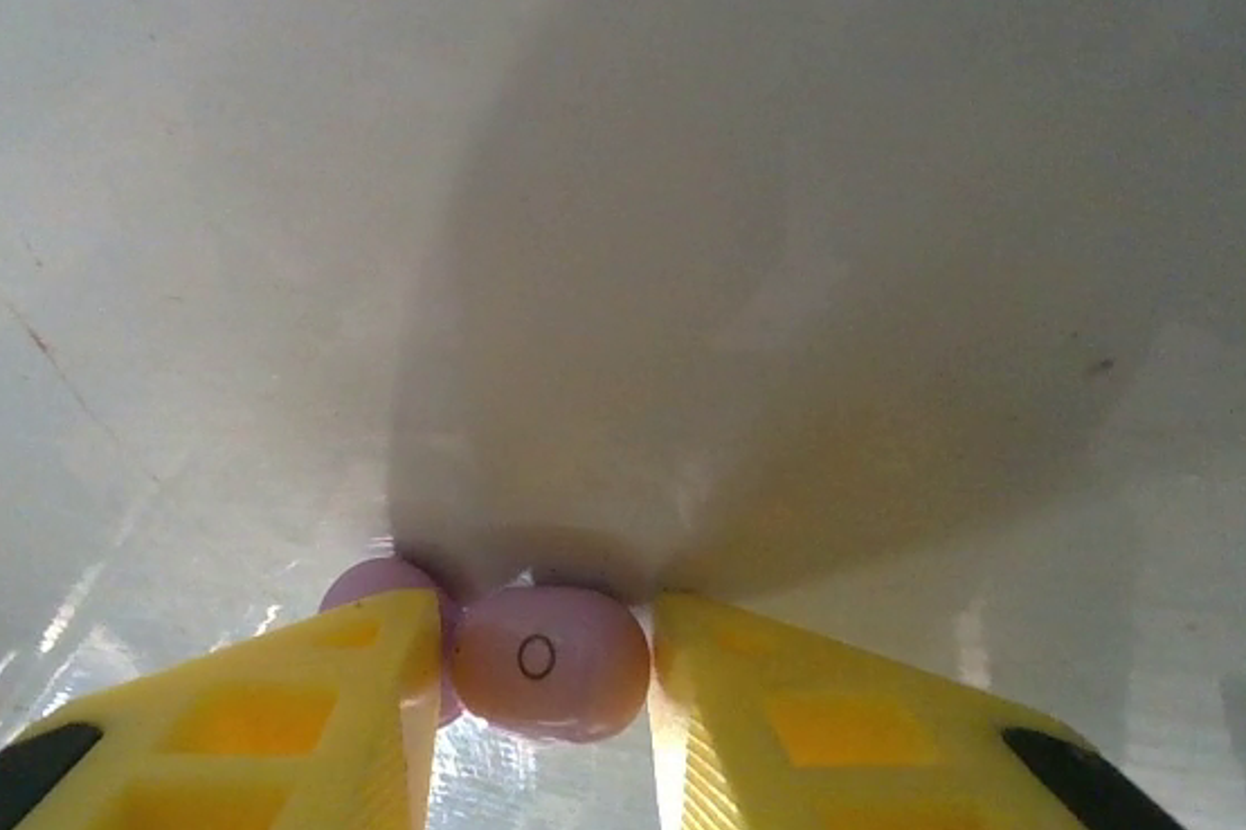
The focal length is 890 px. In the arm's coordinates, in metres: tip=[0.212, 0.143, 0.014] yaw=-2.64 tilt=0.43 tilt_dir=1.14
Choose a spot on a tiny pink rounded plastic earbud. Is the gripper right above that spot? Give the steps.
Tiny pink rounded plastic earbud: pixel (549, 660)
Where the gripper would land: (545, 633)
Error right in the image ≈ 0.002 m
Error up in the image ≈ 0.005 m (measured in the arm's xy plane; from this camera angle, the point appears below the landing spot)
Image right, in the arm's axes = (cos(yaw), sin(yaw)) = (cos(-2.64), sin(-2.64)) = (-0.877, -0.481)
Image up, in the arm's axes = (-sin(yaw), cos(yaw)) = (0.481, -0.877)
Move = error right × image right + error up × image up = 0.002 × (-0.877, -0.481) + 0.005 × (0.481, -0.877) = (0.001, -0.005) m
Goal = tip + move = (0.212, 0.143) + (0.001, -0.005) = (0.213, 0.138) m
Distance to move = √(0.001² + (-0.005)²) = 0.005 m
Lined up (within 0.02 m)? 0.005 < 0.02, so yes
